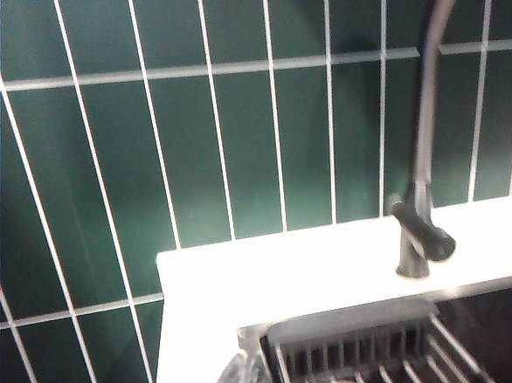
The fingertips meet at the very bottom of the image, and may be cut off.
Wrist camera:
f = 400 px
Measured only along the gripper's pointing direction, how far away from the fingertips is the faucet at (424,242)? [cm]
33.3
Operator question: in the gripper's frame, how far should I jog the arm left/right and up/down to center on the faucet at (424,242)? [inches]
right: 6.7, down: 7.2
